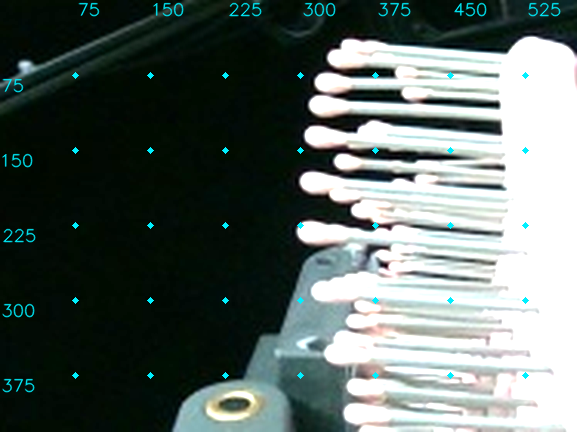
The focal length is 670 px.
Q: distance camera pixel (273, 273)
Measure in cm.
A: 125.4 cm.
